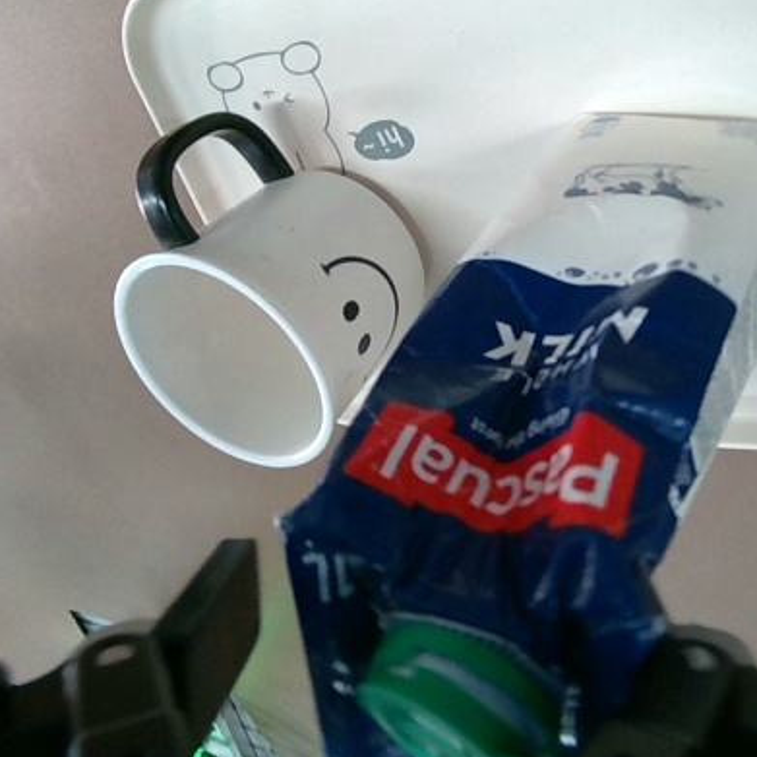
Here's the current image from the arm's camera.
Input: What's the distance from the claw tips to the green cap at (x=452, y=688)? Tell me briefly.
Output: It's 6 centimeters.
